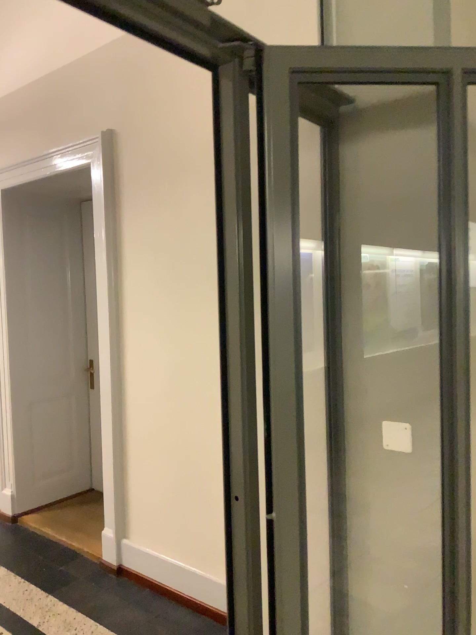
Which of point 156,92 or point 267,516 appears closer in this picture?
point 267,516

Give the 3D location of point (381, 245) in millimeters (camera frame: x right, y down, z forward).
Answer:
(416, -186, 1510)

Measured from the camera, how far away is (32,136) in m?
3.51

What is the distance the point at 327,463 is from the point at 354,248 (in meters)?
0.48

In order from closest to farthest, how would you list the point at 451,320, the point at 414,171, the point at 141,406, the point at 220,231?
1. the point at 451,320
2. the point at 220,231
3. the point at 414,171
4. the point at 141,406

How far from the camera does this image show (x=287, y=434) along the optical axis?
1113 millimetres

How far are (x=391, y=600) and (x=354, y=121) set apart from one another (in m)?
1.27

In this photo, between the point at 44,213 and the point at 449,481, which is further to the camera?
the point at 44,213

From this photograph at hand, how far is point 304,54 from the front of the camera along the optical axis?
108cm

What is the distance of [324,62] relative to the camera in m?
1.08

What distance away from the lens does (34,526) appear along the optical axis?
361cm

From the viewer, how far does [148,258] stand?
2836 millimetres

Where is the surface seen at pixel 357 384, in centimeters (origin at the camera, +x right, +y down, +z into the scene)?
(27, 17, 119)

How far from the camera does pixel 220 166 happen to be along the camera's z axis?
1.20 meters

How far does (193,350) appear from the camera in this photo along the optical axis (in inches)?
105

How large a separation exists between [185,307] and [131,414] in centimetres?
75

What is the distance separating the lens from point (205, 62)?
1.16 m

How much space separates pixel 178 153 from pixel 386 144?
143cm

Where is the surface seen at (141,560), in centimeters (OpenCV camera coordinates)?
(-53, 139, 293)

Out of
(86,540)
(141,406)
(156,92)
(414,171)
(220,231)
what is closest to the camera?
(220,231)

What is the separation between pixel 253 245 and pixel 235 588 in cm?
82

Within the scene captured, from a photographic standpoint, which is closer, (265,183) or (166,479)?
(265,183)

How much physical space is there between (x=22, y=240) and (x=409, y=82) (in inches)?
129
